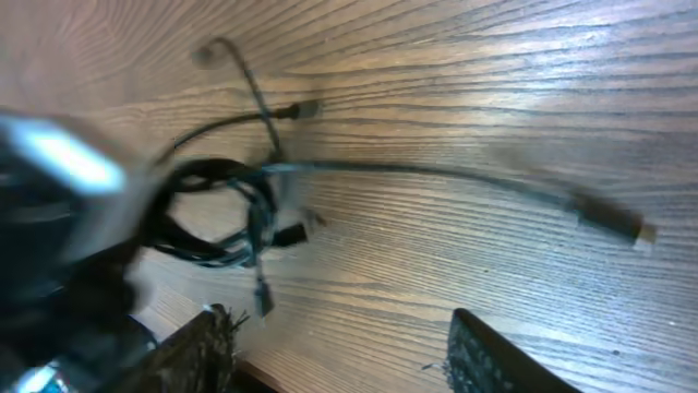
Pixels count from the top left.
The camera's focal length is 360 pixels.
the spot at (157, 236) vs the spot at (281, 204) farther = spot at (281, 204)
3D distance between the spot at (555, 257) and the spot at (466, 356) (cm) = 13.3
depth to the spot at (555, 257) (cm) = 18.5
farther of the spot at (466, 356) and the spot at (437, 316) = spot at (437, 316)
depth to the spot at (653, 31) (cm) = 13.5
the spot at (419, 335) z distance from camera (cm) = 26.3
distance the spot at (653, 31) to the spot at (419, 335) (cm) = 22.1
